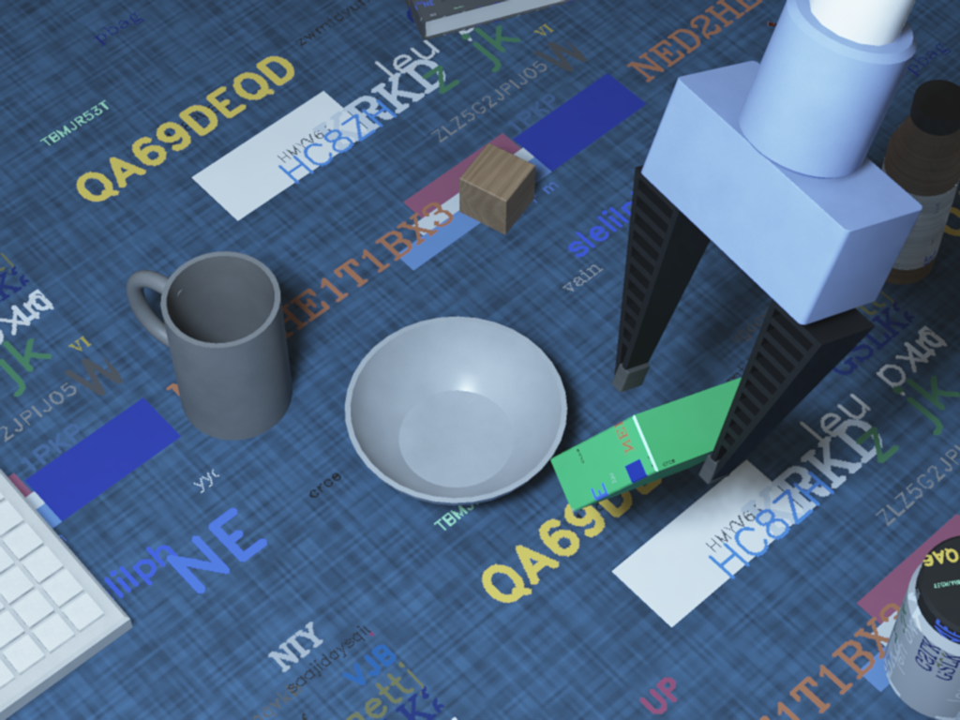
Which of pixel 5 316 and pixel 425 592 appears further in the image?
pixel 5 316

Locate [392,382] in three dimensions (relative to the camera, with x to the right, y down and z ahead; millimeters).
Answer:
(-50, 13, 1192)

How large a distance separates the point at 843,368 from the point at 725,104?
12.67 inches

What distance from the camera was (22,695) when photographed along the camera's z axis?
42.72 inches

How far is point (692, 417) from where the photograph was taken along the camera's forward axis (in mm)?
1018

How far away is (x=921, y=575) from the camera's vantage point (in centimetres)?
103.1

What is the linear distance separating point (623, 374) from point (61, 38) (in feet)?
1.696

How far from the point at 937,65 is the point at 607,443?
1.546 ft

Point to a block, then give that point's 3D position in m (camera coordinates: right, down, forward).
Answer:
[497,188], at (0.010, -0.103, 1.250)

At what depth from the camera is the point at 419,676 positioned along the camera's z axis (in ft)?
3.626

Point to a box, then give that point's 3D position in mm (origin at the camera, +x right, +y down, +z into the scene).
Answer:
[644, 447], at (79, 42, 998)

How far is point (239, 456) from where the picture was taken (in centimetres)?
118.3

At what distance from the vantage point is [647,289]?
3.326 feet

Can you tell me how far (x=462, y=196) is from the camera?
1268 mm

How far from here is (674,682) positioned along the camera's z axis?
1.104 meters

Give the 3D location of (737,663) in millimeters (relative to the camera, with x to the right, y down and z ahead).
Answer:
(138, 162, 1110)

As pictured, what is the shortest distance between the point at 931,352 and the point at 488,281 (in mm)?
266

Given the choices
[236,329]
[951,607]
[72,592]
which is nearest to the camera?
[951,607]

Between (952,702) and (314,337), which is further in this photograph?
(314,337)
